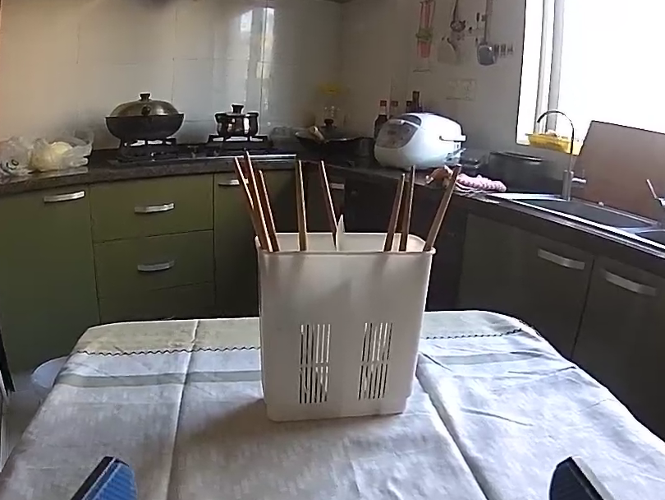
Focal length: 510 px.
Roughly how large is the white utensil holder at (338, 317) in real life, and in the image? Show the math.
Actual span ~ 16.4 cm
Edges: (346, 233), (346, 416)
Span in the image = 416 - 233 = 183 px
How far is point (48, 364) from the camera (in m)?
1.511
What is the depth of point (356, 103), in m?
2.365
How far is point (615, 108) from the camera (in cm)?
147.0
